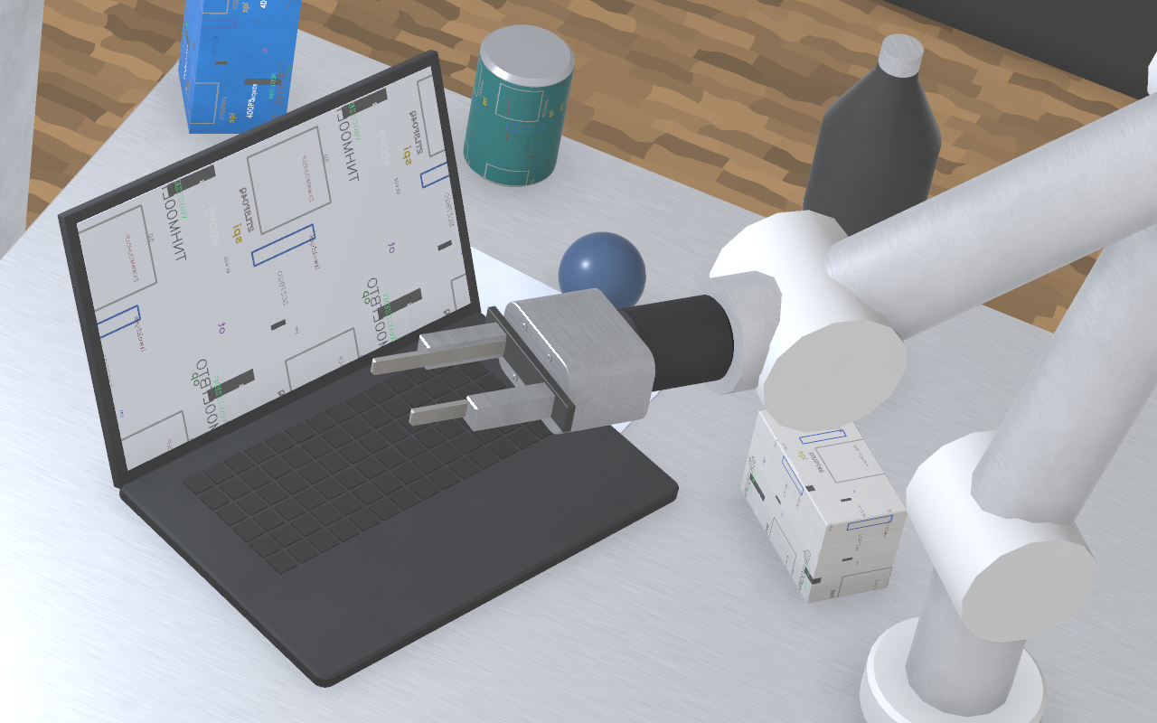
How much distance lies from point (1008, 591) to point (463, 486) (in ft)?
1.454

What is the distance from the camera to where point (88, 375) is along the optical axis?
325.2 cm

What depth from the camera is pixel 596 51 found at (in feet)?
15.648

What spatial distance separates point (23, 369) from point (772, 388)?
677mm

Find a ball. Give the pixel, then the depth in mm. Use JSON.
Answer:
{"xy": [604, 268], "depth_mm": 3330}

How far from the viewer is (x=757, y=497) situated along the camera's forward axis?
3.238 m

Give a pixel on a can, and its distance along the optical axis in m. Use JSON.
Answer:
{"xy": [518, 105], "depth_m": 3.418}

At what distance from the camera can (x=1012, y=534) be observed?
9.675 ft

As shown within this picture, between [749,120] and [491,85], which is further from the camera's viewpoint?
[749,120]

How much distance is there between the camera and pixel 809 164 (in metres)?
4.682

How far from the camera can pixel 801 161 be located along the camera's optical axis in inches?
184.40

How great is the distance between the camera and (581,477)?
3229mm

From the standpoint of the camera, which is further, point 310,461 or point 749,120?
point 749,120

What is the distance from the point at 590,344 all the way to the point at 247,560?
45.5cm

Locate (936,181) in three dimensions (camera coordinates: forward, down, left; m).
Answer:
(4.692, -0.190, -0.378)

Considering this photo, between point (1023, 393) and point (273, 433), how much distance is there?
586 millimetres

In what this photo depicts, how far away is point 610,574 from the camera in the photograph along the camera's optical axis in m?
3.180

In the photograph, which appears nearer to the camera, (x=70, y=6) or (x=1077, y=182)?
(x=1077, y=182)

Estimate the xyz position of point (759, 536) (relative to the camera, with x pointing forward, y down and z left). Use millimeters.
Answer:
(3231, 127, -132)
